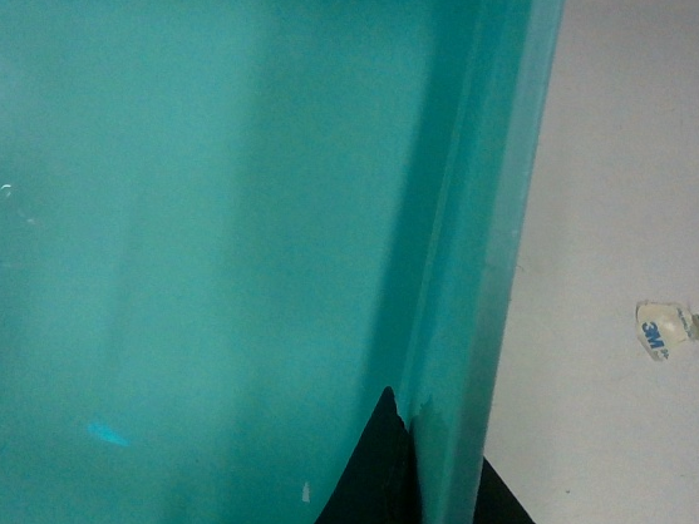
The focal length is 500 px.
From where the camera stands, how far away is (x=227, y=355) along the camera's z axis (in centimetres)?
16.3

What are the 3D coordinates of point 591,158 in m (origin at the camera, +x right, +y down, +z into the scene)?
(0.121, -0.052, 0.250)

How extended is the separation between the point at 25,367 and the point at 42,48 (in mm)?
113

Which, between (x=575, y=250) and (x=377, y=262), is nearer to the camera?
(x=377, y=262)

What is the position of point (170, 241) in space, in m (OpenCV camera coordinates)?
(-0.060, -0.007, 0.171)

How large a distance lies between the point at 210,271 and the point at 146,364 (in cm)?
3.7

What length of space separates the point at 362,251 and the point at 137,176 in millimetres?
82

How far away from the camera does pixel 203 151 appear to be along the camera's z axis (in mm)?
173

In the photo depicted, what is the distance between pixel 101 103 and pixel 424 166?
11.4 cm

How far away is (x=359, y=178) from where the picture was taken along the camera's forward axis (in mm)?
165

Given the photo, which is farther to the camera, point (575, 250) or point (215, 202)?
point (575, 250)

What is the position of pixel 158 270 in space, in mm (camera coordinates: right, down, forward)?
(-64, 3, 170)

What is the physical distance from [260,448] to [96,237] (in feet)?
0.30

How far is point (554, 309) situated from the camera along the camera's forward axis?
23.0 cm

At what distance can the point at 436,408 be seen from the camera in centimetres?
7.9

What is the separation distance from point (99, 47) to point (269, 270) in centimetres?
10.0

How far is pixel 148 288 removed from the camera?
0.558ft

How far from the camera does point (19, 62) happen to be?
184mm

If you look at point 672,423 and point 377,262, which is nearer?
point 377,262

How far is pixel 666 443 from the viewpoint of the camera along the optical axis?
20.9cm

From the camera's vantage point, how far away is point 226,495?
156 millimetres
